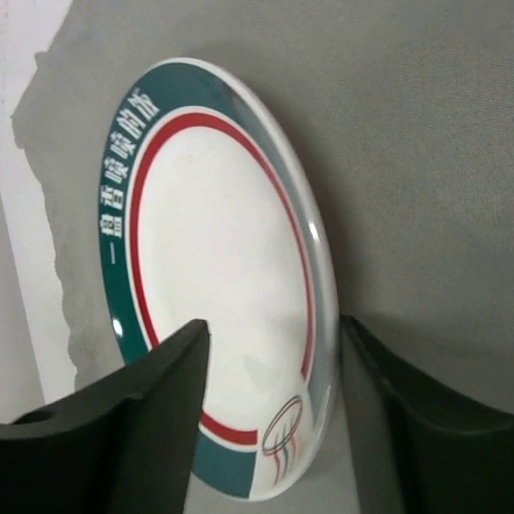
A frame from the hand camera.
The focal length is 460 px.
If the gripper moves 100 mm in the direction it points, is it still short of the plate at x=205, y=247, or not? Write 1 for yes and 0 for no.
0
For this frame, decide whether the end effector is aligned with the grey placemat at x=485, y=159 to within 50 mm. Write 1 for yes and 0 for no.
0
Question for the scene: gripper goes 10 mm ahead in its facing direction — is the grey placemat at x=485, y=159 still beyond it? Write 1 for yes and 0 for no.
1
gripper has to go left to reach the plate at x=205, y=247? Write 1 for yes and 0 for no.
1
